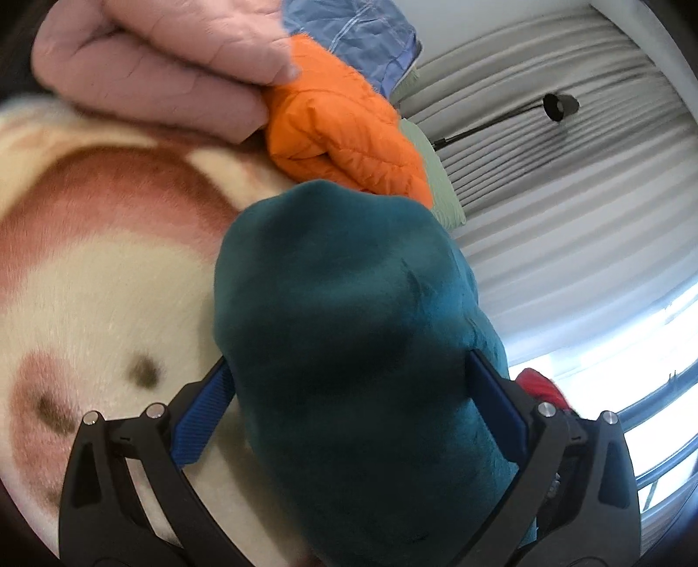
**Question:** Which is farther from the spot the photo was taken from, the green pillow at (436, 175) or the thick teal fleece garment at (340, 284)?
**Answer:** I think the green pillow.

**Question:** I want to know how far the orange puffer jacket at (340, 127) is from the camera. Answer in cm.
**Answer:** About 20cm from the camera.

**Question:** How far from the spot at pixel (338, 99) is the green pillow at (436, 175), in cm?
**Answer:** The distance is about 93cm.

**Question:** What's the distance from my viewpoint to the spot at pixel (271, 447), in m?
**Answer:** Looks like 0.09m.

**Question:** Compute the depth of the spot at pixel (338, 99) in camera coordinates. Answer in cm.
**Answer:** I'd say 18cm.

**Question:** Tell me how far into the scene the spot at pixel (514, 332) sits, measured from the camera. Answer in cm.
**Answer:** About 102cm.

